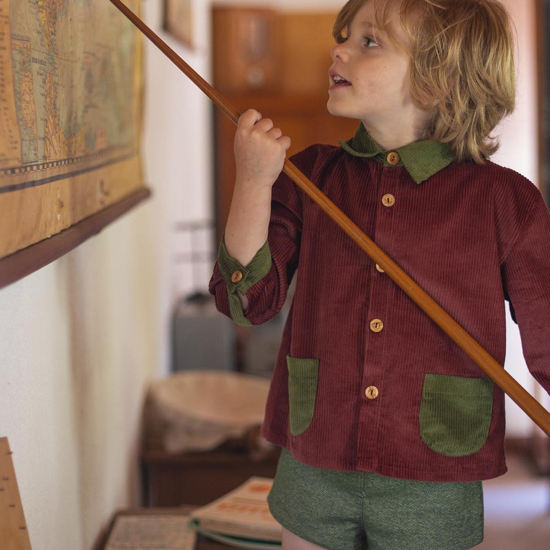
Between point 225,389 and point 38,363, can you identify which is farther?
point 225,389

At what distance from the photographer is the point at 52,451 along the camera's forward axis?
121 cm

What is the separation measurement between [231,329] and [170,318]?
0.72 ft

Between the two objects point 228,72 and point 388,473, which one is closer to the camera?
point 388,473

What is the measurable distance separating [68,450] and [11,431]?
31 centimetres

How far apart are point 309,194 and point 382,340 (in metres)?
0.21

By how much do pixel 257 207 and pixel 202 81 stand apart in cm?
17

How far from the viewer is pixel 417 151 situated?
1109 mm

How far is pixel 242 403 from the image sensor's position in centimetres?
244

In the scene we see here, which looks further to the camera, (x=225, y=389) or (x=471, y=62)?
(x=225, y=389)

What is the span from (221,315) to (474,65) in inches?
75.6

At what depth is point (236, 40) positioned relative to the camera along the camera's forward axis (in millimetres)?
3931

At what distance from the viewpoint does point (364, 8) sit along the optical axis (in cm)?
111

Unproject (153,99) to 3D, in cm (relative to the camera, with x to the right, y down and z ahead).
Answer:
(-34, -50, 237)

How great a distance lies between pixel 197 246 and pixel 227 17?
1.14 metres

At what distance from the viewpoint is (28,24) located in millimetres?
973

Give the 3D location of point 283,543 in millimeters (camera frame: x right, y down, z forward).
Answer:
(11, 365, 1163)

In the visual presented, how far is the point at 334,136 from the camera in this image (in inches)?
158

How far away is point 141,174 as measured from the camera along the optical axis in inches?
80.5

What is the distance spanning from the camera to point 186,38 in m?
2.92

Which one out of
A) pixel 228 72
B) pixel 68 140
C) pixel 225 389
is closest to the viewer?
pixel 68 140

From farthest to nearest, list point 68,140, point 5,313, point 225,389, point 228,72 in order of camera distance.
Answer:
point 228,72 > point 225,389 > point 68,140 > point 5,313

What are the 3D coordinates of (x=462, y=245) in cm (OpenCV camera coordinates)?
(24, -4, 108)
